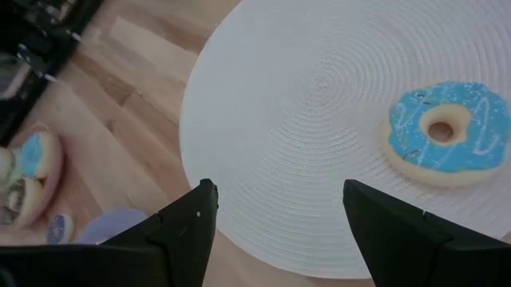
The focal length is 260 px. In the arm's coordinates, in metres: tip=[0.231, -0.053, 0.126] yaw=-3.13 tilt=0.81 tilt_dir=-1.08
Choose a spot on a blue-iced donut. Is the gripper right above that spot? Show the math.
Blue-iced donut: at (447, 131)
Going straight down, the gripper lands at: (338, 212)
Offset right in the image ≈ 0.090 m
Offset up in the image ≈ 0.057 m
Image right, in the arm's axes = (cos(yaw), sin(yaw)) = (cos(-3.13), sin(-3.13)) = (-1.000, -0.012)
Image up, in the arm's axes = (-sin(yaw), cos(yaw)) = (0.012, -1.000)
Move = offset right × image right + offset up × image up = 0.090 × (-1.000, -0.012) + 0.057 × (0.012, -1.000) = (-0.089, -0.058) m
New position = tip + move = (0.231, -0.053) + (-0.089, -0.058) = (0.142, -0.111) m
Length of the move = √((-0.089)² + (-0.058)²) = 0.106 m
Lined up (within 0.02 m)? 0.106 ≥ 0.02, so no
